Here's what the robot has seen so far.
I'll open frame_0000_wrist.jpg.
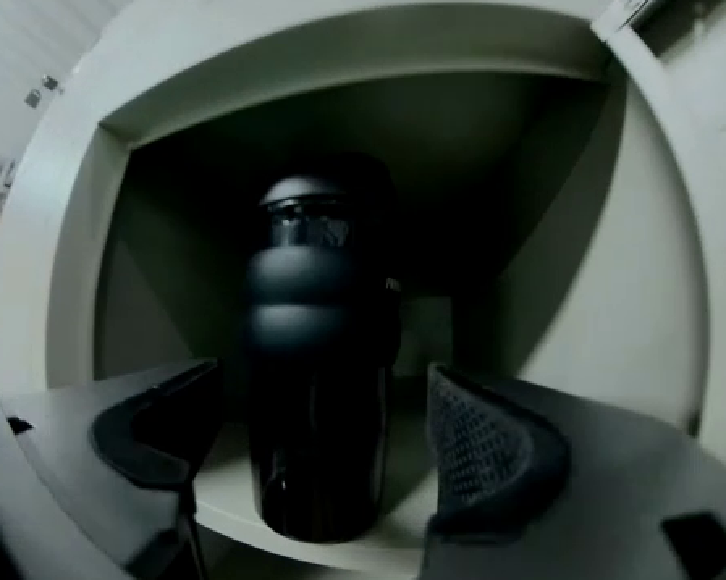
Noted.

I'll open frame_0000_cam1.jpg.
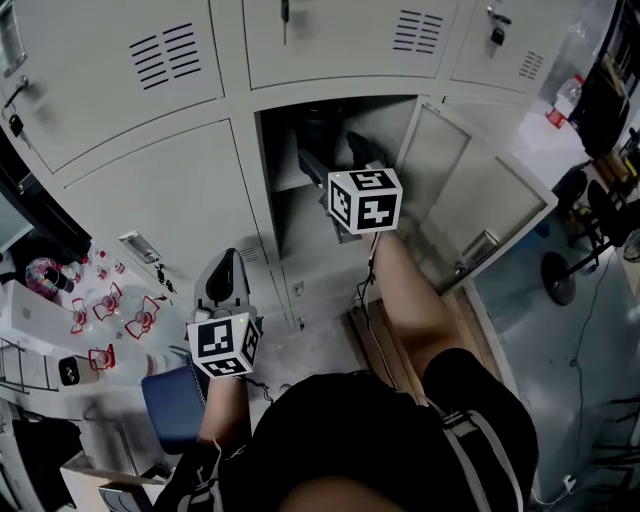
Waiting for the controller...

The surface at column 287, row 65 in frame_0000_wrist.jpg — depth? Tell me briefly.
Estimated at 6.8 centimeters.
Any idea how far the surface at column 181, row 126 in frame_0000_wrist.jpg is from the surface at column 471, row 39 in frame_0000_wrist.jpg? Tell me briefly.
The distance is about 13.8 centimeters.
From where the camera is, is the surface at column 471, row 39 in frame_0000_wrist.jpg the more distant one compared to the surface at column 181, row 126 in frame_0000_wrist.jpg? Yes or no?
No
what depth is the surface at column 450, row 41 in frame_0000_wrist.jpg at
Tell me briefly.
Roughly 6.2 centimeters.
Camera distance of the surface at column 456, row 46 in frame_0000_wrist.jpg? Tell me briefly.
Somewhere near 6.3 centimeters.
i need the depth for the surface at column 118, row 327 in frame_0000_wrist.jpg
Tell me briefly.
The camera is 10.2 centimeters from the surface at column 118, row 327 in frame_0000_wrist.jpg.
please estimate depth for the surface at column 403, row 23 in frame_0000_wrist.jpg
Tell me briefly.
That's 5.6 centimeters.
